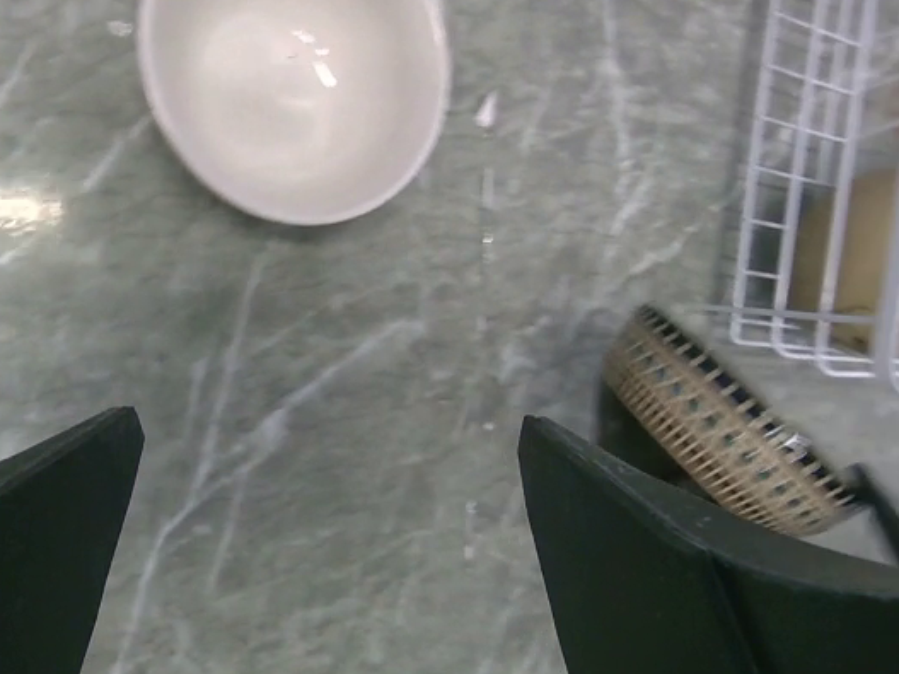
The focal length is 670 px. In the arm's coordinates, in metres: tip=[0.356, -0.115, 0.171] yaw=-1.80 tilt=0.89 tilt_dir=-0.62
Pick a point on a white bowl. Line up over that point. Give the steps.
White bowl: pixel (294, 57)
Where the gripper would land: (189, 361)
Offset right in the image: about 0.043 m
Offset up in the image: about 0.131 m
Image right, in the arm's axes = (cos(yaw), sin(yaw)) = (cos(-1.80), sin(-1.80)) = (-0.227, -0.974)
Image up, in the arm's axes = (-sin(yaw), cos(yaw)) = (0.974, -0.227)
Move = offset right * image right + offset up * image up = 0.043 * (-0.227, -0.974) + 0.131 * (0.974, -0.227) = (0.118, -0.072) m
New position = tip + move = (0.356, -0.115) + (0.118, -0.072) = (0.474, -0.187) m
Length of the move = sqrt(0.118^2 + (-0.072)^2) = 0.138 m
Lined up before the move (within 0.02 m)? 0.138 >= 0.02, so no
